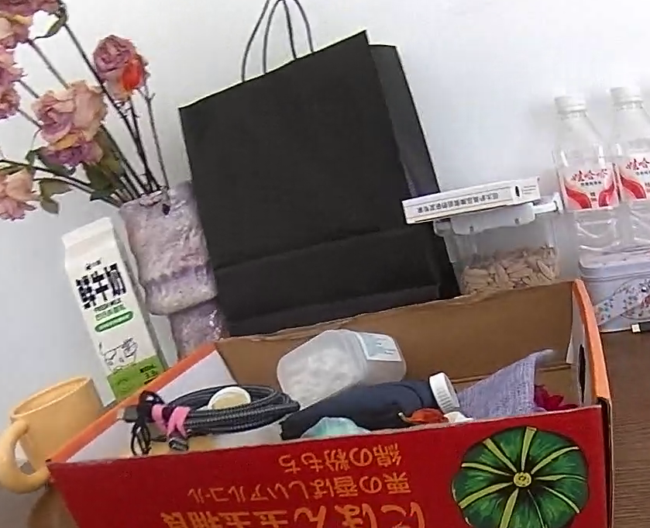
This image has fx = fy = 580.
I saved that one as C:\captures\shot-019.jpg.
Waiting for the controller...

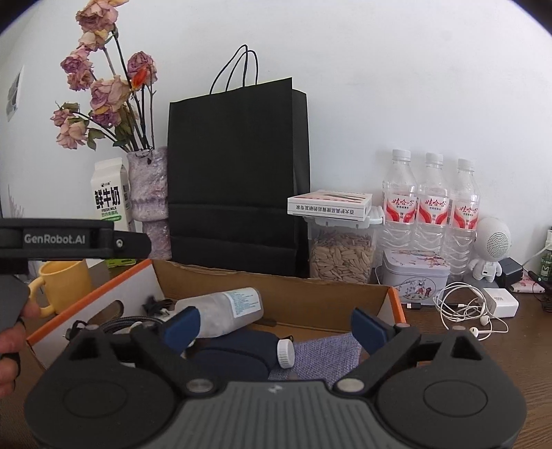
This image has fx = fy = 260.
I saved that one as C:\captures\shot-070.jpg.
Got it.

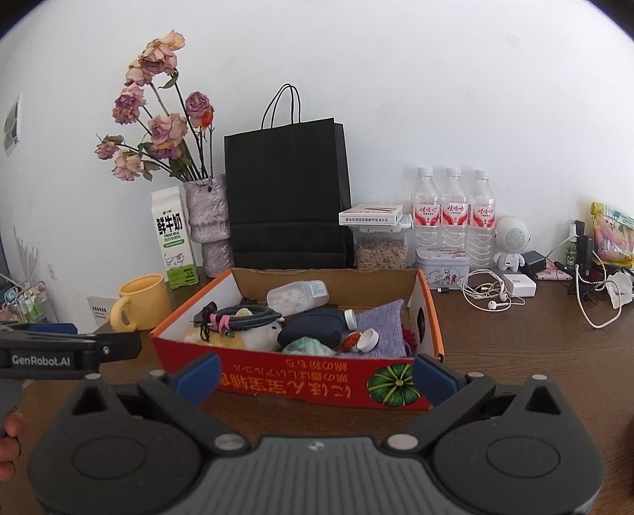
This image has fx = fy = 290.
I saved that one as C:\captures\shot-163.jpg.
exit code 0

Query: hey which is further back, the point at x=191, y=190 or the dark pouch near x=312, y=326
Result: The point at x=191, y=190
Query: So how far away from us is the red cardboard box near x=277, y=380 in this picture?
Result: 29.4 centimeters
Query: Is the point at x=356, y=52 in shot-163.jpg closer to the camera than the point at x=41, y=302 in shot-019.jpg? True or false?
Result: True
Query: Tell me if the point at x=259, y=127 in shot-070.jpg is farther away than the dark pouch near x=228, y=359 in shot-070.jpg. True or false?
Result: True
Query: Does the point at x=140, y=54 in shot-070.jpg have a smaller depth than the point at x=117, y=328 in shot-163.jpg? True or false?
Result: True
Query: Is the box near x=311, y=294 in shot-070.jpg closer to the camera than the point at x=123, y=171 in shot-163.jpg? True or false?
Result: True
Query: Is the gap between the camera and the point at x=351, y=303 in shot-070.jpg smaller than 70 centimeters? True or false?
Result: True
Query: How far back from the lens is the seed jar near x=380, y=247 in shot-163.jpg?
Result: 55.9 centimeters
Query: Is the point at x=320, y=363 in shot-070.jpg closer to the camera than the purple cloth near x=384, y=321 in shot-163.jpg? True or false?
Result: True
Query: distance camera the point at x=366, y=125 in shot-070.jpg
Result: 40.7 centimeters
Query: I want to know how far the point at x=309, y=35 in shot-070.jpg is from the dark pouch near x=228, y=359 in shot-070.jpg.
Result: 54.9 centimeters
